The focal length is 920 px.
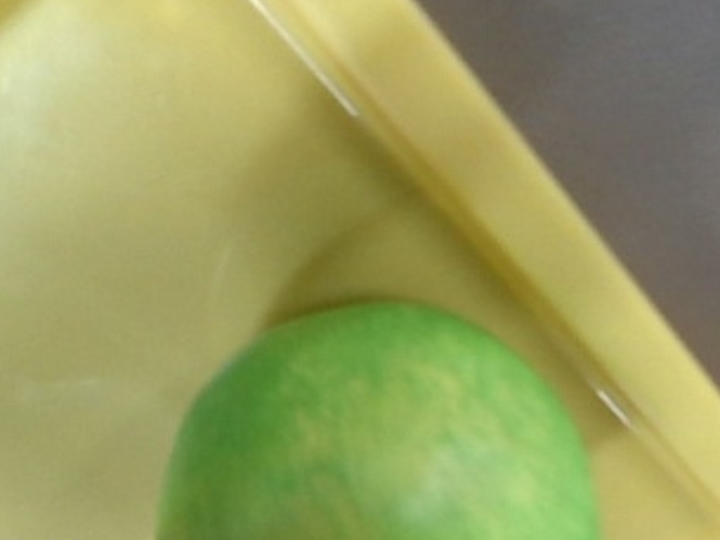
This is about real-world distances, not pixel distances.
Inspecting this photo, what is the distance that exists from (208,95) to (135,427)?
0.081 meters

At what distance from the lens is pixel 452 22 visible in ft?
0.549

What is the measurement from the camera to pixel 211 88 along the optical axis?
0.170 m

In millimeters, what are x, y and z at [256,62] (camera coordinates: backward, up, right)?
(-168, 37, -18)

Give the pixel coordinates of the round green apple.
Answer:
(376, 527)

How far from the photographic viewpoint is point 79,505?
223 millimetres

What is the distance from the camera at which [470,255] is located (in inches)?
7.34

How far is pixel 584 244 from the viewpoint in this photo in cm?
15.1

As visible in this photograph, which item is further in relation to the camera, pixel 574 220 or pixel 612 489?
pixel 612 489

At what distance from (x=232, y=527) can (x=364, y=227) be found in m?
0.065

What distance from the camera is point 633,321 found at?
0.159 m

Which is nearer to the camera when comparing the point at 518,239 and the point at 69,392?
the point at 518,239

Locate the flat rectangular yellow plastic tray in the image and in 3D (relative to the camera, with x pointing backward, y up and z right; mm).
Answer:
(8, 192), at (-182, 15, -65)

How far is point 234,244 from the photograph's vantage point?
0.187 meters

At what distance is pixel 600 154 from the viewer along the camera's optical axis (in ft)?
0.589

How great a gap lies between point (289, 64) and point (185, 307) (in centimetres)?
5.7

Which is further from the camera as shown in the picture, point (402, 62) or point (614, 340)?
point (614, 340)

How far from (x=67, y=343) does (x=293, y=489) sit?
3.04 inches

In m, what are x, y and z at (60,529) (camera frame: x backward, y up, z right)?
(-0.227, -0.062, -0.071)
